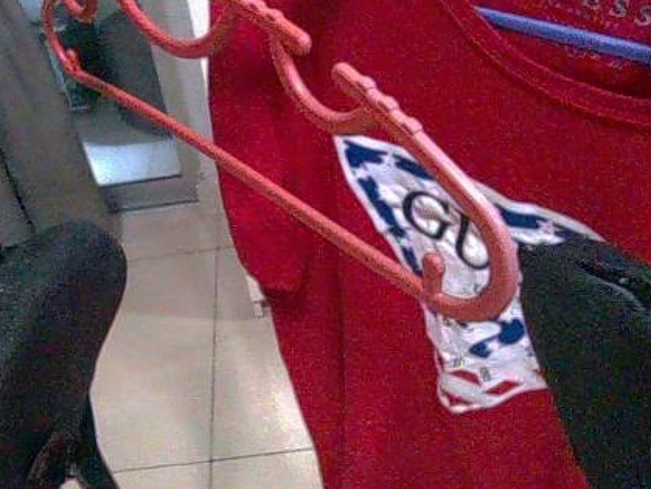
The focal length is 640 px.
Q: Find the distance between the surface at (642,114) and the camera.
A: It's roughly 10.5in from the lens.
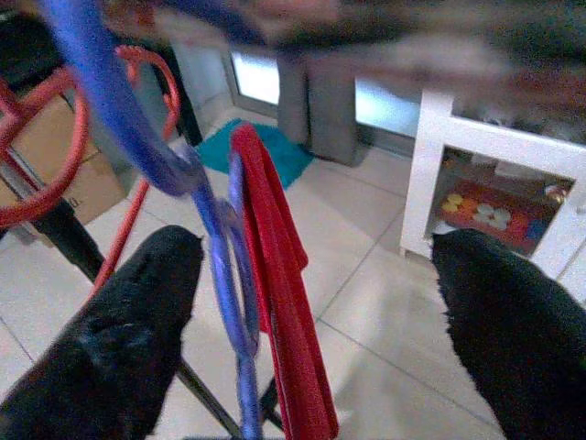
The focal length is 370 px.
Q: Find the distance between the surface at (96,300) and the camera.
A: It's roughly 2.6in from the lens.
